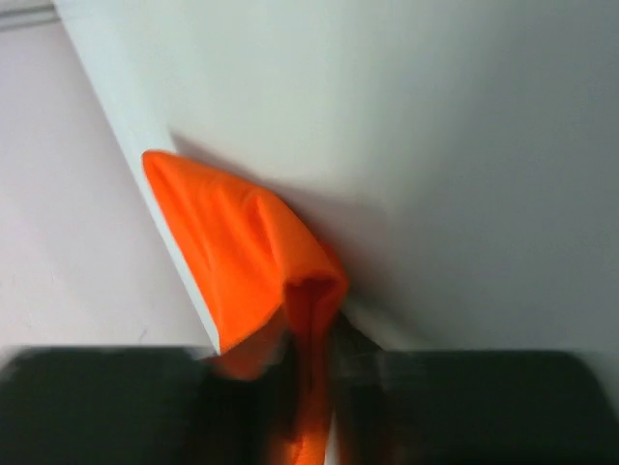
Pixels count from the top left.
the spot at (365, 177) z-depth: 11 cm.
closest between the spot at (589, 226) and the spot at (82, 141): The spot at (589, 226).
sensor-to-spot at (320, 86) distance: 11 cm.
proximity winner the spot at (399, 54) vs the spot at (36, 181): The spot at (399, 54).
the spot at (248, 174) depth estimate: 19 cm.
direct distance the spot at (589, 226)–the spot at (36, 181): 78 cm.
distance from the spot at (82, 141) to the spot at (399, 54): 72 cm.
